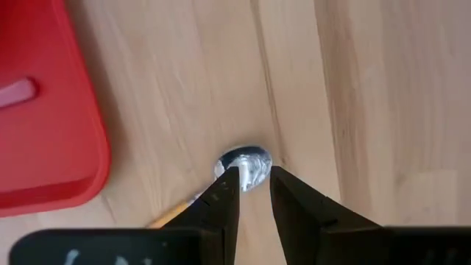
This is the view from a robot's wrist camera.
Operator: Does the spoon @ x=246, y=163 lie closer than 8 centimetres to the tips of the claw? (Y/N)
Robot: N
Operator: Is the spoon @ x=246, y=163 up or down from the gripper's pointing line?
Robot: down
